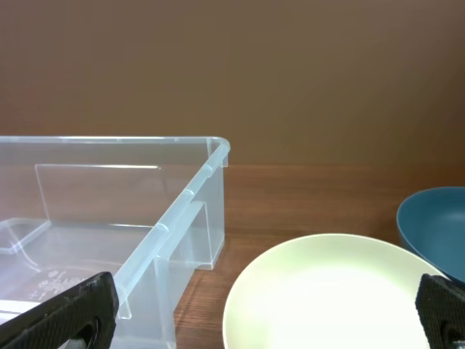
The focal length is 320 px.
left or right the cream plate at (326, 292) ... right
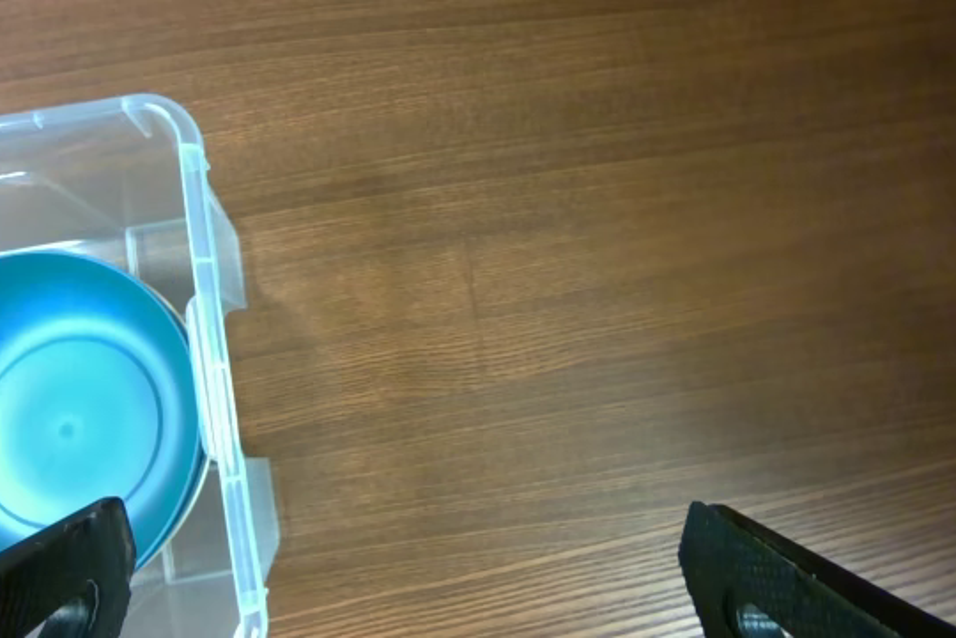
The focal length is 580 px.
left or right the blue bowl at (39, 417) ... left
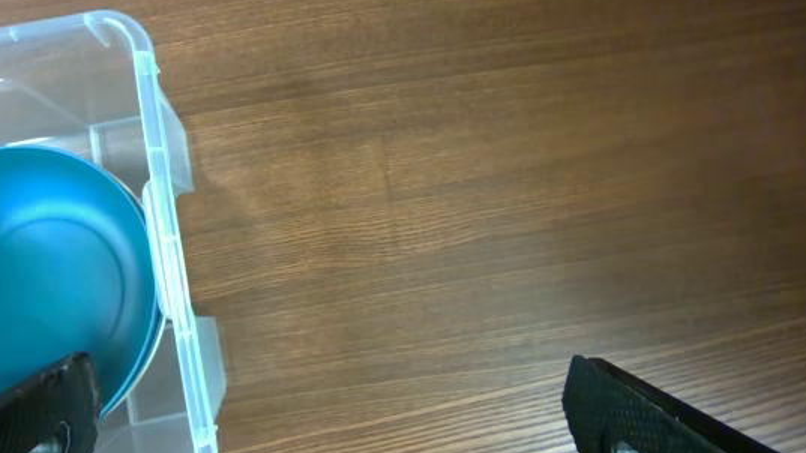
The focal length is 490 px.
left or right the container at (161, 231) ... left
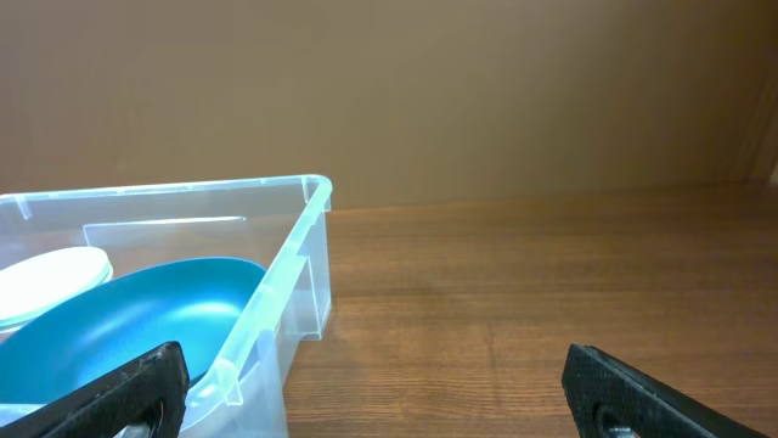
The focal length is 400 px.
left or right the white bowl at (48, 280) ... left
